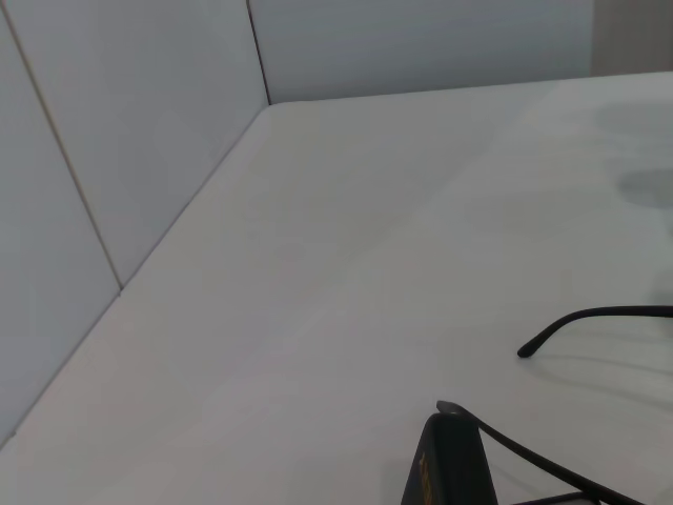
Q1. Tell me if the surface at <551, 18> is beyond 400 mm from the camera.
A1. Yes.

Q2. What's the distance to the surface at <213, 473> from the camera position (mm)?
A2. 346

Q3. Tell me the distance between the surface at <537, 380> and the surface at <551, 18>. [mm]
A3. 504

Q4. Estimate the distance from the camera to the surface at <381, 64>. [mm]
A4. 775

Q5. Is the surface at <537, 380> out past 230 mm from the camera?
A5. Yes.

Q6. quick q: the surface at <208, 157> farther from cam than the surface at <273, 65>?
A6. No.

